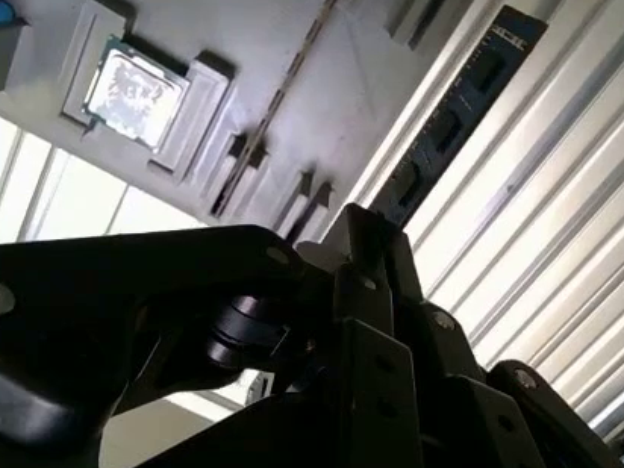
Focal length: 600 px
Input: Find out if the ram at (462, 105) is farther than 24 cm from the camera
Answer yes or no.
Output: No
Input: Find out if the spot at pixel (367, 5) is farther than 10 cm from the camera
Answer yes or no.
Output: Yes
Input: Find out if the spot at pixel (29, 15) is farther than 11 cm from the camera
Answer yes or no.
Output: Yes
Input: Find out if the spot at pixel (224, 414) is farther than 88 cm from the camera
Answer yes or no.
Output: No
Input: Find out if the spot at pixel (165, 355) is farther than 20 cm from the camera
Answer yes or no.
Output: No
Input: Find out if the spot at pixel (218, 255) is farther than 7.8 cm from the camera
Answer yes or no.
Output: Yes
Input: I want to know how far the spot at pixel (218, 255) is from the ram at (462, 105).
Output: Approx. 7.2 cm
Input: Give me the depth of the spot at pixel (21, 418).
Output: Approx. 6.6 cm
